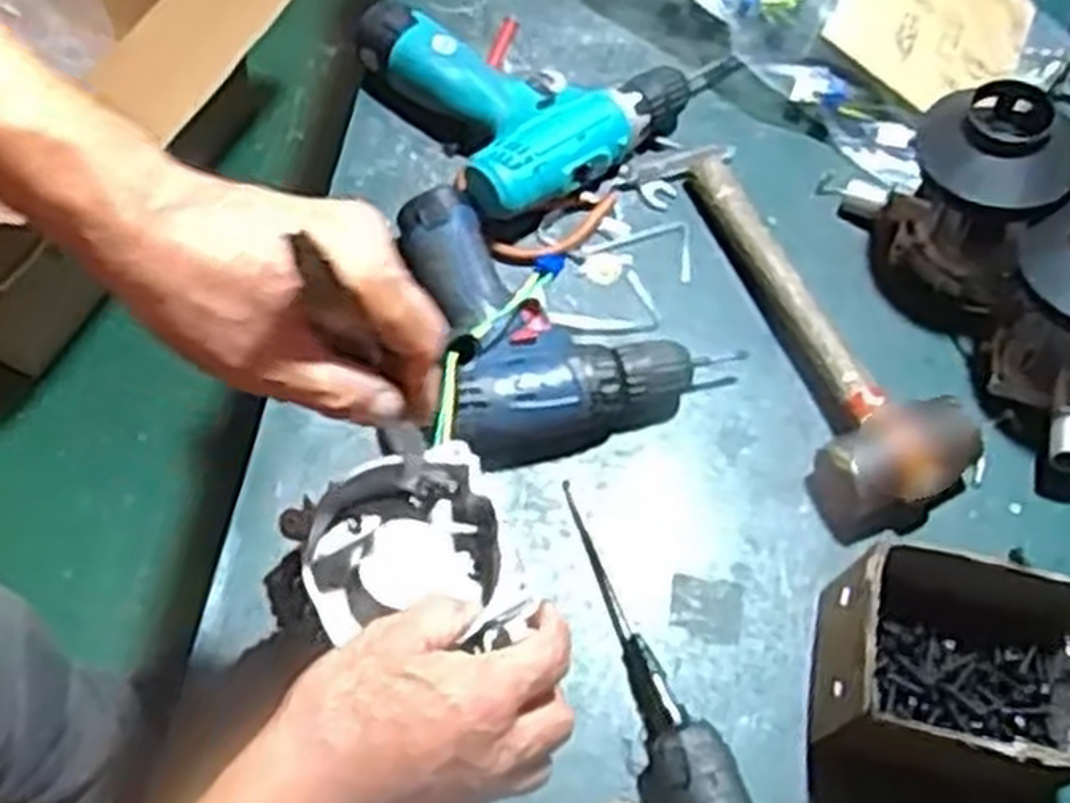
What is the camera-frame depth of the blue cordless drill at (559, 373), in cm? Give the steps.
Edge pixels: (396, 220), (680, 409)
Actual size across the view ≈ 22.1 cm
Size in pixels = √((680 - 396)² + (409 - 220)²) = 341 px
Focal length ≈ 1180 px
Depth = focal length · actual size / size in pixels = 1180 · 22.1 / 341 = 76.5 cm
